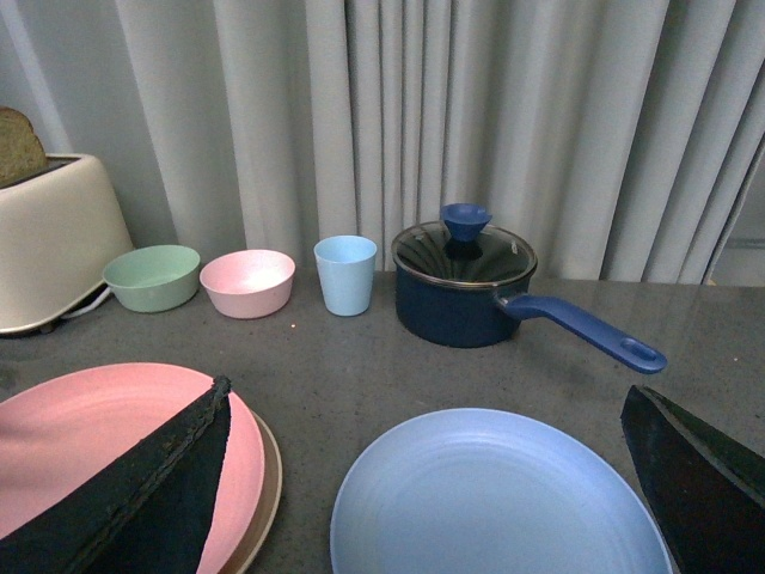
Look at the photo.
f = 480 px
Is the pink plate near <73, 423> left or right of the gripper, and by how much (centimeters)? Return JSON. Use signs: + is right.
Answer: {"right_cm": -27.8}
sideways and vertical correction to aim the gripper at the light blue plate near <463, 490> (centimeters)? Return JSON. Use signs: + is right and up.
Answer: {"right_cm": 5.5, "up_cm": -25.5}
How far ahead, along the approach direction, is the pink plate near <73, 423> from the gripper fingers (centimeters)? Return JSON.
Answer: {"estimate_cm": 22.1}
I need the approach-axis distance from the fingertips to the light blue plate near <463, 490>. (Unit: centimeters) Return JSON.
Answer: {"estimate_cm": 17.2}
